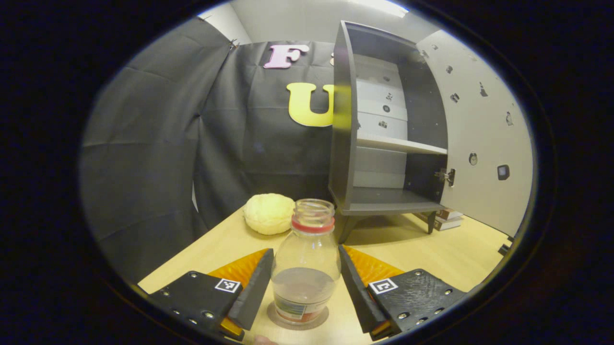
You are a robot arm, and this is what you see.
pixel (362, 205) depth (from camera)	394 mm
foreground pick, pixel (346, 79) vs pixel (288, 291)	pixel (288, 291)
nearer item, pixel (367, 167) vs pixel (295, 133)	pixel (367, 167)
depth at pixel (379, 119)	602 mm
pixel (199, 141) observed depth	686 mm
pixel (295, 133) ↔ pixel (367, 167) distance	395 mm
